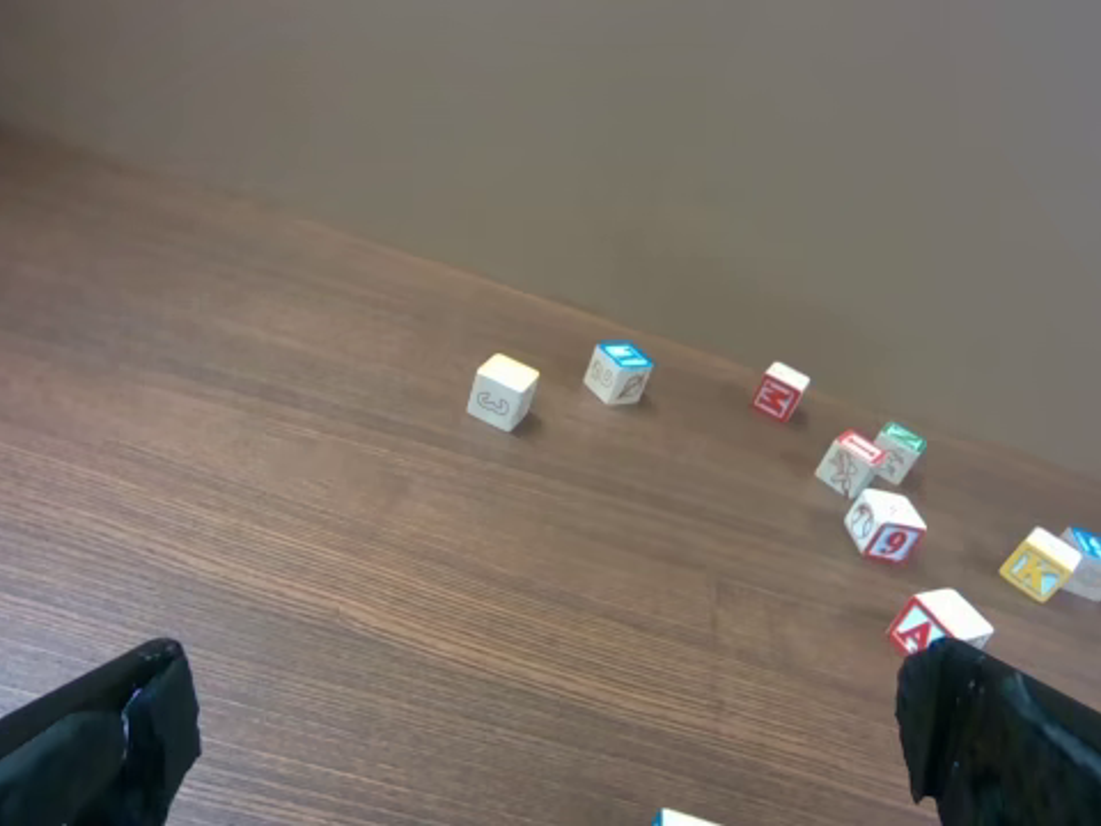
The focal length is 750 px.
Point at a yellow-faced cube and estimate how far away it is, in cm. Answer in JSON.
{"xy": [1042, 565], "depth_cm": 45.1}
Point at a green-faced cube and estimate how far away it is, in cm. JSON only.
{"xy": [904, 446], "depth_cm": 51.6}
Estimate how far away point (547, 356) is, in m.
0.535
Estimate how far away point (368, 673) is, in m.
0.277
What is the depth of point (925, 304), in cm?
58.5
